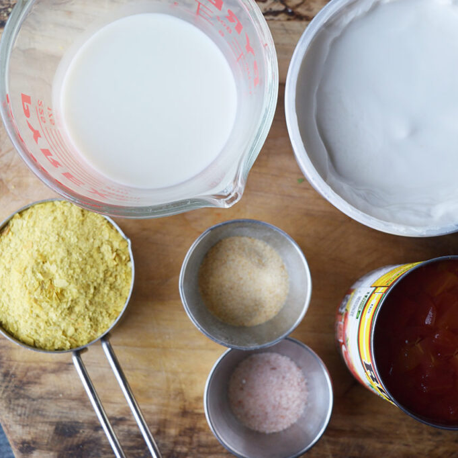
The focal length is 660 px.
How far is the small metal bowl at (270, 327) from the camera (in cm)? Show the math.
Opposite edges: (179, 285), (312, 285)
Actual size ≈ 6.5 cm
Size in the image = 312 − 179 = 133 px
Depth = focal length × actual size ÷ size in the image = 660 × 6.5 ÷ 133 = 32.3 cm
